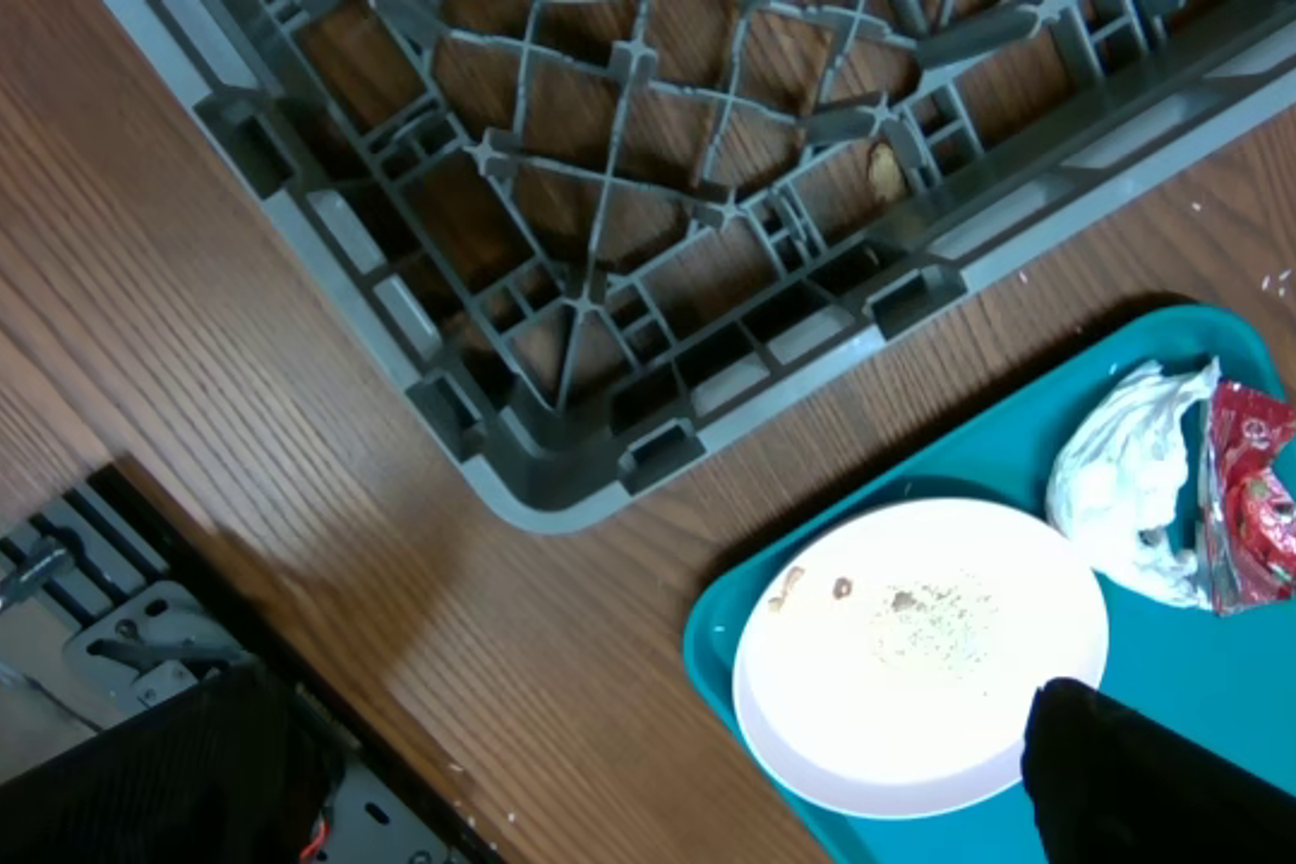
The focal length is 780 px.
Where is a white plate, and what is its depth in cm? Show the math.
Location: (930, 613)
Edges: (800, 796), (1031, 517)
Size in pixels = √((1031 − 800)² + (796 − 517)²) = 362 px
Real size ≈ 18.5 cm
Distance from the camera = focal length × real size / size in pixels = 780 × 18.5 / 362 = 39.9 cm
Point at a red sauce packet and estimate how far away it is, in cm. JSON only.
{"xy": [1261, 567], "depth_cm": 37.7}
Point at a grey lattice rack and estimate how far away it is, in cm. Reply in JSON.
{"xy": [562, 452], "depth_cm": 29.7}
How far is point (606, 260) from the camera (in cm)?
32.4
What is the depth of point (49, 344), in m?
0.328
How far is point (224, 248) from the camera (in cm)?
31.9
